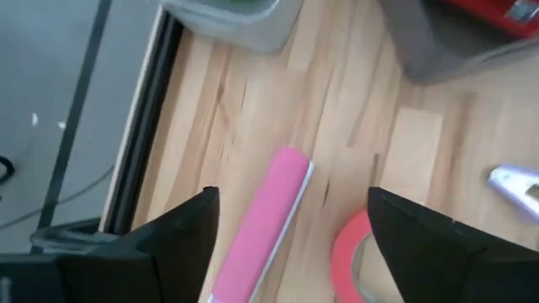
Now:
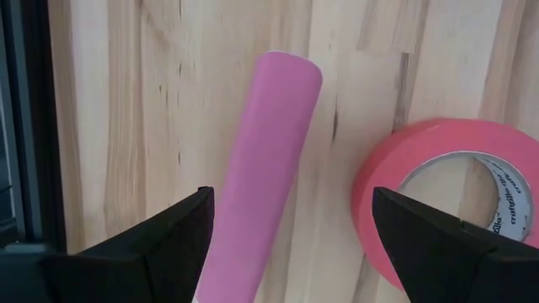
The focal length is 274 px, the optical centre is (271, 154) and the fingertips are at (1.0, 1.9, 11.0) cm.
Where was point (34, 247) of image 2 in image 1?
[111, 236]
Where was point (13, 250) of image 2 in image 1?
[98, 236]
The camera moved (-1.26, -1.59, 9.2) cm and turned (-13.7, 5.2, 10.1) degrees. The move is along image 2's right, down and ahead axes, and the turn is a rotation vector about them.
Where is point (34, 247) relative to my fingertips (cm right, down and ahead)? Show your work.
Match in image 1: (111, 236)
Lens distortion: small
Without the rotation = (111, 236) rotated by (13.7, -5.2, -10.1) degrees = (97, 200)
Shift in x = 97 − 34 = 63 px
Pixels from centre = 97 − 271 = -174 px
Depth = (focal length × move right − pixels from centre × move ahead) / shift = (274 × (-1.26) − (-174) × 9.2) / 63 = (-345.24 − (-1600.8)) / 63 = 1255.56 / 63 = 19.9 cm
Right of the camera ≈ -17.4 cm
Down from the camera ≈ 6.9 cm
From the fingertips = (right, down, depth) − fingertips = (-17.4, 6.9, 19.9) − (1.0, 1.9, 11.0) = (-18.4, 5.0, 8.9) cm
Between the fingers? no
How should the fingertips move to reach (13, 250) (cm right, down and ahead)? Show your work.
Match in image 1: (98, 236)
Lens distortion: small
Without the rotation = (98, 236) rotated by (13.7, -5.2, -10.1) degrees = (84, 202)
Shift in x = 84 − 13 = 71 px
Pixels from centre = 84 − 271 = -187 px
Depth = (focal length × move right − pixels from centre × move ahead) / shift = (274 × (-1.26) − (-187) × 9.2) / 71 = (-345.24 − (-1720.4)) / 71 = 1375.16 / 71 = 19.4 cm
Right of the camera ≈ -18.5 cm
Down from the camera ≈ 6.9 cm
From the fingertips = (right, down, depth) − fingertips = (-18.5, 6.9, 19.4) − (1.0, 1.9, 11.0) = (-19.5, 5.0, 8.4) cm
Between the fingers? no
